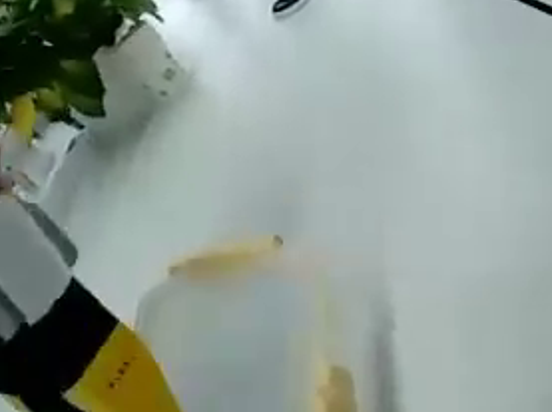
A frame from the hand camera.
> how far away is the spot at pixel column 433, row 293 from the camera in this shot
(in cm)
Looks like 20.1 cm.
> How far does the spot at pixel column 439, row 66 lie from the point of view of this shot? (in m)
It's about 0.308 m away.
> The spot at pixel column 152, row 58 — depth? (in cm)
About 53.8 cm.
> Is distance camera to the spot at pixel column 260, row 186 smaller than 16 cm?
no
